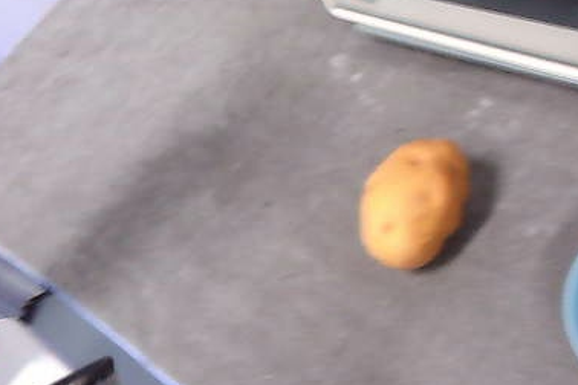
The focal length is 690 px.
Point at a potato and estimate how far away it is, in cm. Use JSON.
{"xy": [416, 193], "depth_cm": 43.6}
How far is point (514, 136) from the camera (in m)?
0.497
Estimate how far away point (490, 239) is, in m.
0.462
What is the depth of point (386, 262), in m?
0.447
